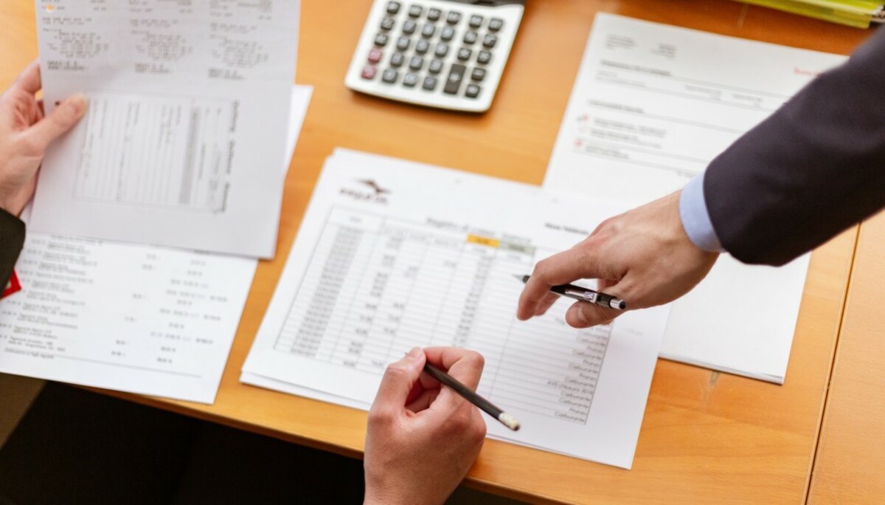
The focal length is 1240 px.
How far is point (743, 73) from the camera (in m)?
1.011
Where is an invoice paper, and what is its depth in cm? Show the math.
Position in the image: (452, 295)
Opposite edges: (296, 242), (650, 376)
Apparent size = √((650 − 296)² + (376 − 242)²) = 379 px
Real size ≈ 29.3 cm
Depth = focal length × real size ÷ apparent size = 1240 × 29.3 ÷ 379 = 95.9 cm
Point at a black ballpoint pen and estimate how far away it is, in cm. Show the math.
Position in the image: (584, 294)
Opposite edges: (513, 275), (625, 306)
Apparent size = √((625 − 513)² + (306 − 275)²) = 116 px
Real size ≈ 8.1 cm
Depth = focal length × real size ÷ apparent size = 1240 × 8.1 ÷ 116 = 86.6 cm
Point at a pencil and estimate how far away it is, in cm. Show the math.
Position in the image: (473, 397)
Opposite edges: (424, 364), (518, 428)
Apparent size = √((518 − 424)² + (428 − 364)²) = 114 px
Real size ≈ 8.0 cm
Depth = focal length × real size ÷ apparent size = 1240 × 8.0 ÷ 114 = 87.0 cm
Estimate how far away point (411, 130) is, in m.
1.033
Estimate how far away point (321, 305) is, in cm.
96.8
